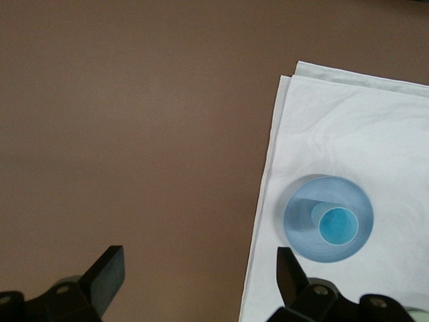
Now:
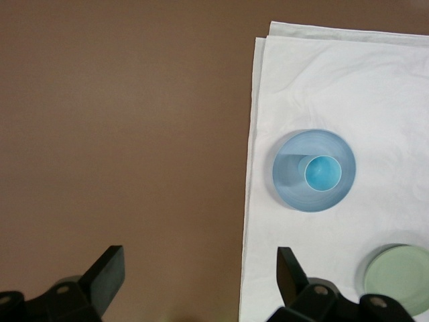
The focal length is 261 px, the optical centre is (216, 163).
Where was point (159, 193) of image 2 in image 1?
[163, 223]
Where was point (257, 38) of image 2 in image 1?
[282, 76]
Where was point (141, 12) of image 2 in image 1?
[167, 38]
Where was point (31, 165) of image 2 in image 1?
[37, 178]
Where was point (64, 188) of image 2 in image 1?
[66, 206]
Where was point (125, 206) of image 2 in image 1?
[126, 232]
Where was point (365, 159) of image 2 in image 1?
[384, 212]
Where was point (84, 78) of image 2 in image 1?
[101, 98]
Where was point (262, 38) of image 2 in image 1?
[287, 77]
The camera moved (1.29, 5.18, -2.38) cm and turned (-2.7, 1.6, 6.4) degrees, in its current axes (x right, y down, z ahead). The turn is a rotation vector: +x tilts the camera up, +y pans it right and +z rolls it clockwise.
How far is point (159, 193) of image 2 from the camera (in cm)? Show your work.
In image 1: (163, 223)
Lens distortion: small
Without the rotation = (163, 223) rotated by (2.7, -1.6, -6.4) degrees = (162, 216)
Parallax in y = 216 - 193 = 23 px
Pixels from centre = 216 - 163 = 53 px
Depth = (focal length * move down - pixels from centre * move ahead) / parallax = (261 * 5.18 - 53 * (-2.38)) / 23 = (1351.98 - (-126.14)) / 23 = 1478.12 / 23 = 64.3 cm
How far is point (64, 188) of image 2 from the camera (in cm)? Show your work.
In image 1: (66, 206)
Lens distortion: small
Without the rotation = (66, 206) rotated by (2.7, -1.6, -6.4) degrees = (63, 211)
Parallax in y = 211 - 188 = 23 px
Pixels from centre = 211 - 163 = 48 px
Depth = (focal length * move down - pixels from centre * move ahead) / parallax = (261 * 5.18 - 48 * (-2.38)) / 23 = (1351.98 - (-114.24)) / 23 = 1466.22 / 23 = 63.7 cm
